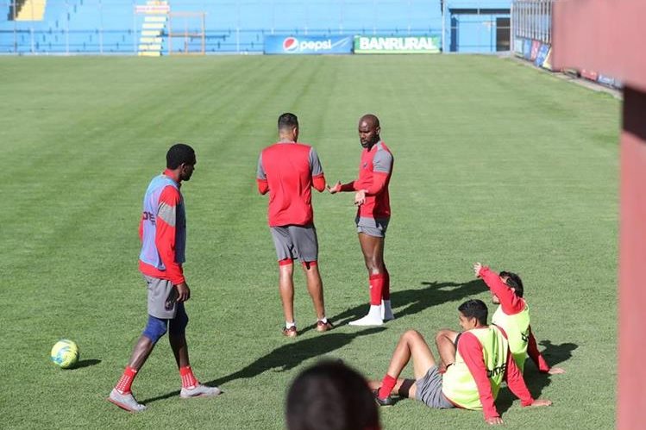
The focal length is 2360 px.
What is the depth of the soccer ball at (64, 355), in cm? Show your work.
Endpoints: (64, 339), (64, 368)
Actual span ≈ 25.9 cm
Span in pixels = 368 − 339 = 29 px
Depth = focal length × actual span ÷ span in pixels = 2360 × 25.9 ÷ 29 = 2107.7 cm
